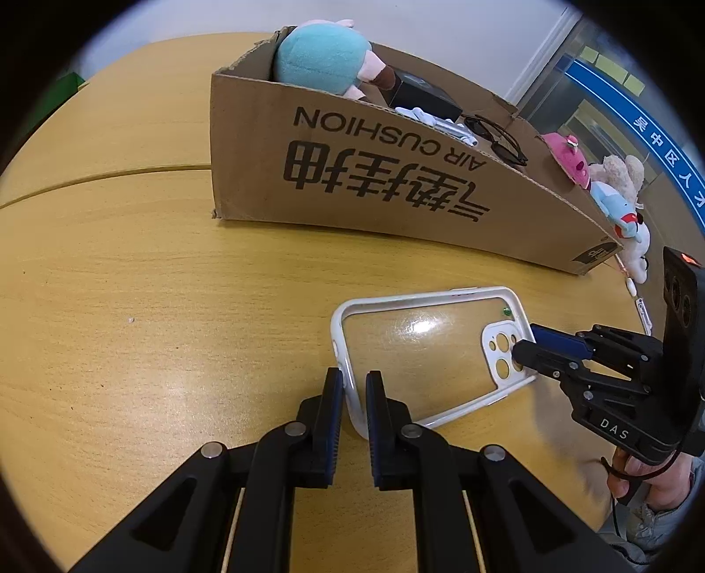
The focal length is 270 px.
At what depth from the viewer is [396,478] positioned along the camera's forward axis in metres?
0.064

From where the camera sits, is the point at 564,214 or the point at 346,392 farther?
the point at 564,214

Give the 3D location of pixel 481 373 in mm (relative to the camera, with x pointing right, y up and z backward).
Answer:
(82, -45, -155)

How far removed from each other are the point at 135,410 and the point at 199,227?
108mm

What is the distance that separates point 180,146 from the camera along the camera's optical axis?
0.529ft

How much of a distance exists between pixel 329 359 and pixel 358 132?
107 mm

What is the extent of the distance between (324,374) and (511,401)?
129mm

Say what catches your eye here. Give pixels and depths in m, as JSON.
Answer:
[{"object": "cardboard box", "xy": [387, 176], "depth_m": 0.126}]

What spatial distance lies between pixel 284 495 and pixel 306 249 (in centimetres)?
13.0

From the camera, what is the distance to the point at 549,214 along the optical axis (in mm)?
152

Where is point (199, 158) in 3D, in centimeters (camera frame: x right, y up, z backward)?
(-11.7, 11.0, -16.1)

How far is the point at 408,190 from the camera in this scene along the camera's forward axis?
13.6cm

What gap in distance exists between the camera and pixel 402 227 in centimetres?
16.9

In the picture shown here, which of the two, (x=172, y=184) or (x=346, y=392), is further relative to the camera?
(x=172, y=184)

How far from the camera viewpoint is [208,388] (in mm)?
107

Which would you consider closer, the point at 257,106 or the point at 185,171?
the point at 257,106

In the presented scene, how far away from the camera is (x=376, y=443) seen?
76 millimetres

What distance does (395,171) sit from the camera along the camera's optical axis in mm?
123
